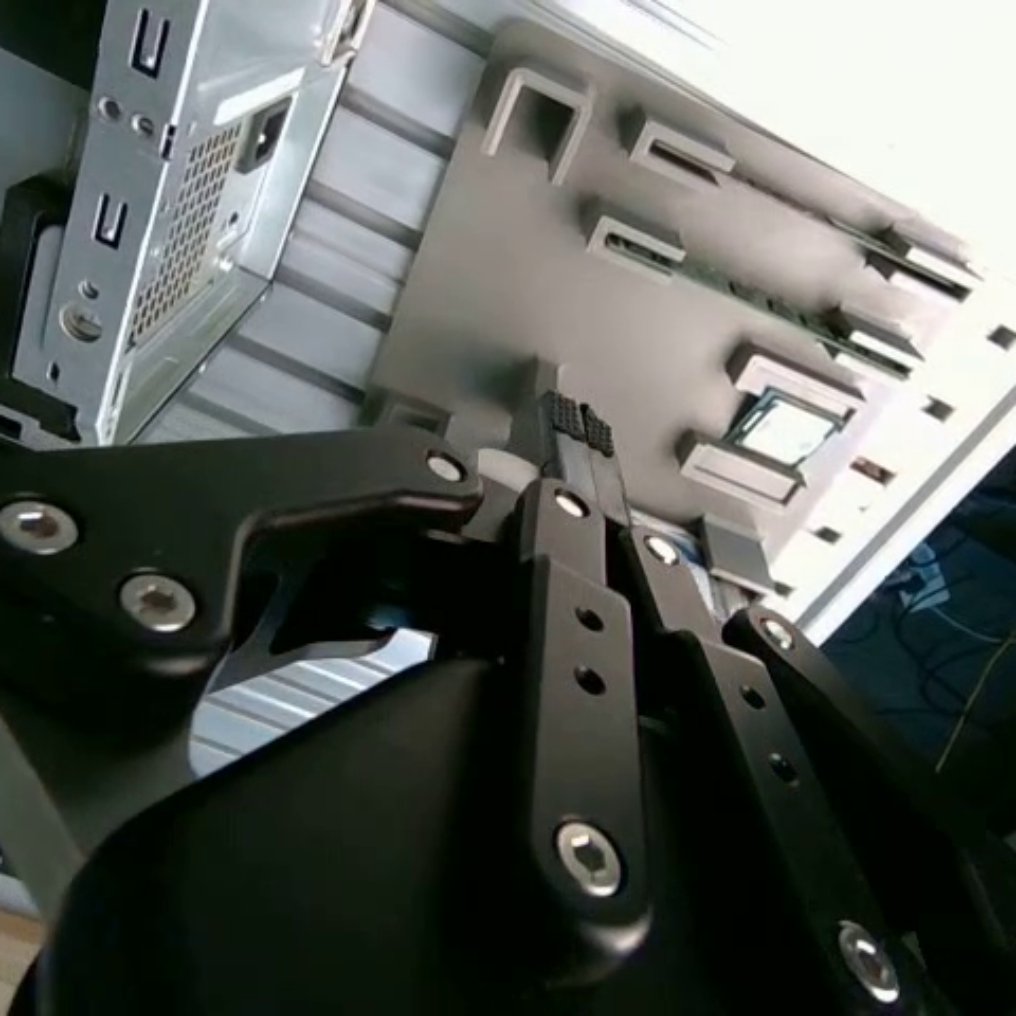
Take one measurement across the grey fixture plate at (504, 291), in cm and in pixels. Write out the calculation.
Real span ~ 21.4 cm
Edges: (434, 207), (893, 393)
Apparent span = sqrt((893 - 434)**2 + (393 - 207)**2) = 495 px
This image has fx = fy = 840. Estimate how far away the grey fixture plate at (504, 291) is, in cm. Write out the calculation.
Depth = focal length * real span / apparent span = 840 * 21.4 / 495 = 36.3 cm
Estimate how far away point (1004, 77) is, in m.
0.30
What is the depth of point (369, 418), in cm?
39.1
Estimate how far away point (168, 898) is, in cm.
5.5
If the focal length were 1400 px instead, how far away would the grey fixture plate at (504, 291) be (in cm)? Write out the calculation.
Depth = focal length * real span / apparent span = 1400 * 21.4 / 495 = 60.5 cm
